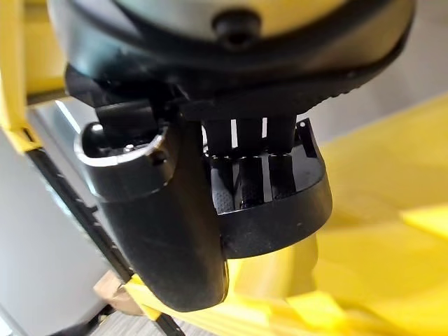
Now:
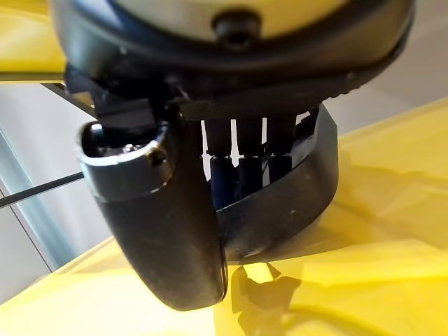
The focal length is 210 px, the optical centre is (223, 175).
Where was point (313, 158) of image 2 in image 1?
moved
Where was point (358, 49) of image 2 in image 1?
on the gripper
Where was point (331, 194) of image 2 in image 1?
moved
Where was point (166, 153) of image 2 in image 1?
on the gripper
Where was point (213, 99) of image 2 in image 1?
on the gripper
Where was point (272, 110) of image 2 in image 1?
on the gripper
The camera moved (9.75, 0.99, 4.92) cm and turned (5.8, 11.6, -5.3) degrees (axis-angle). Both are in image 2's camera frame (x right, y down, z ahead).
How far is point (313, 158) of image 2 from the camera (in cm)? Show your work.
Match in image 1: it moved, so can't triangulate
Depth ≈ 11.0 cm
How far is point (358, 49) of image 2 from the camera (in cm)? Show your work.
Match in image 1: it moves with the camera, so can't triangulate
Depth ≈ 4.5 cm
